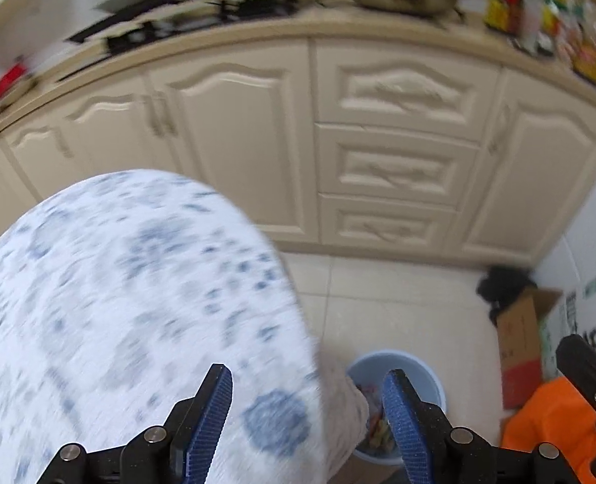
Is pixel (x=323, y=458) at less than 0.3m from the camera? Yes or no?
Yes.
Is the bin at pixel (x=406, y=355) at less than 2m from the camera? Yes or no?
Yes.
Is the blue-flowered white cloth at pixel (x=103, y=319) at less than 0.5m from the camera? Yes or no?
Yes.
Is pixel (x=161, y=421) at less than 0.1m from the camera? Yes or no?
No.
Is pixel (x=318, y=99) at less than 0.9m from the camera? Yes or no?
Yes.
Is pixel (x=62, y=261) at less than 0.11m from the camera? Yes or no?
No.
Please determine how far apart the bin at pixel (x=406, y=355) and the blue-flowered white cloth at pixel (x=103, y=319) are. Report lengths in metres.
0.609m.
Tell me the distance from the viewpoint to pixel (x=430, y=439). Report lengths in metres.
0.066m.
